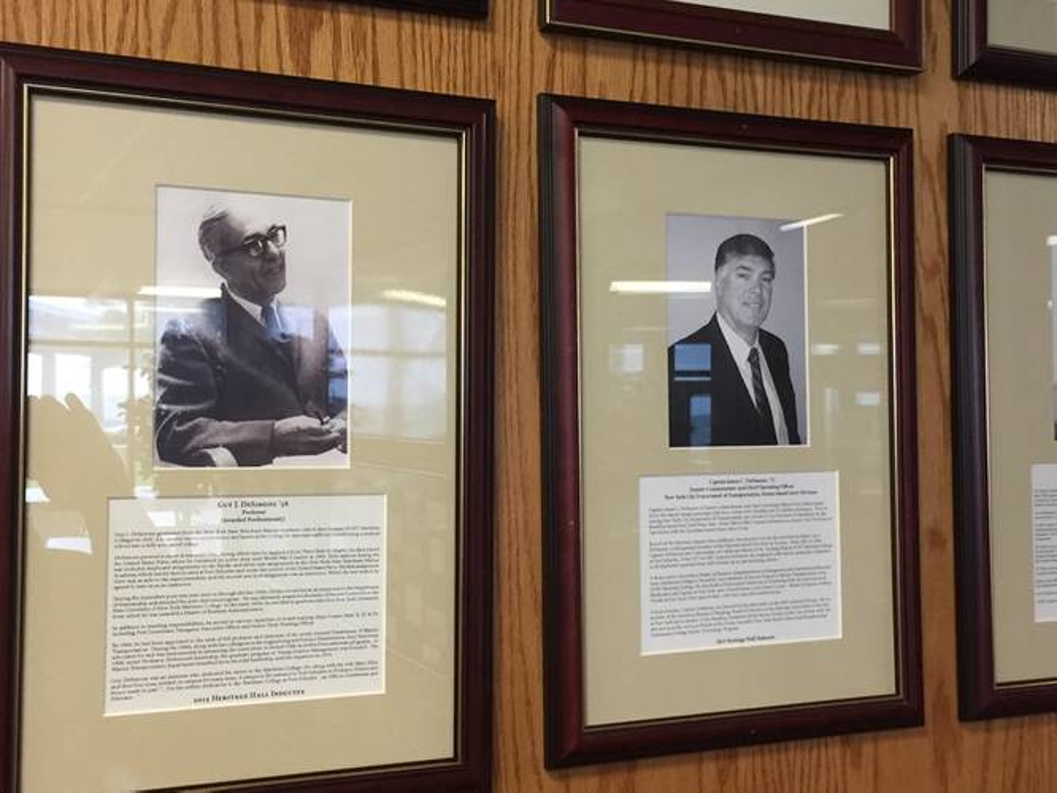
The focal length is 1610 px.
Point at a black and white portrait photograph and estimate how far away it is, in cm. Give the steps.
Pixel: (253, 330)
Edges: (246, 194), (256, 463)
Size in the image = √((256 − 246)² + (463 − 194)²) = 269 px
True size ≈ 18.6 cm
Distance = focal length × true size / size in the image = 1610 × 18.6 / 269 = 111.3 cm
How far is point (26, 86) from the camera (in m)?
1.063
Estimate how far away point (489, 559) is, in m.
1.153
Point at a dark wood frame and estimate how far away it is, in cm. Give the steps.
Pixel: (567, 433)
Edges: (691, 110), (710, 747)
Size in the image = √((710 − 691)² + (747 − 110)²) = 637 px
True size ≈ 47.2 cm
Distance = focal length × true size / size in the image = 1610 × 47.2 / 637 = 119.3 cm
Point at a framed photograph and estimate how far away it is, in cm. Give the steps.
Pixel: (726, 429)
Edges: (721, 114), (730, 743)
Size in the image = √((730 − 721)² + (743 − 114)²) = 629 px
True size ≈ 47.7 cm
Distance = focal length × true size / size in the image = 1610 × 47.7 / 629 = 122.1 cm
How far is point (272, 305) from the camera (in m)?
1.108
